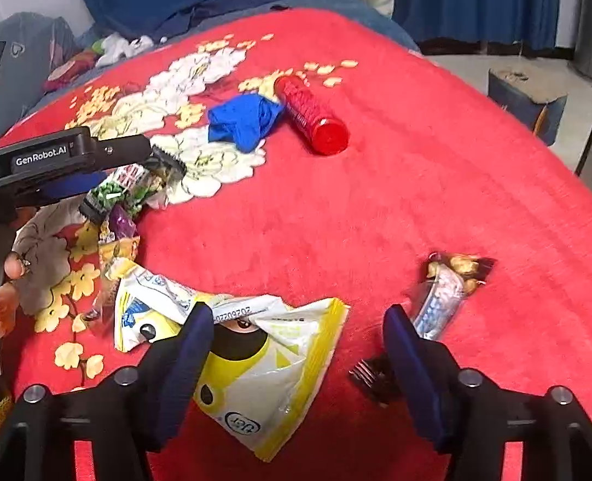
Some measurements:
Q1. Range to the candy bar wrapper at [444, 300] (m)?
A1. 0.131 m

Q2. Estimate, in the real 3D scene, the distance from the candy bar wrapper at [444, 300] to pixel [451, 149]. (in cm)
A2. 13.3 cm

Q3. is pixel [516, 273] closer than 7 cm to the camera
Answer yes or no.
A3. no

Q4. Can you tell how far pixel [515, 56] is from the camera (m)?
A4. 1.541 m

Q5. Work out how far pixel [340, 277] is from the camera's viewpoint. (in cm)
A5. 16.6 cm

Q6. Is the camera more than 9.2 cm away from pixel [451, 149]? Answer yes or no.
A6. yes

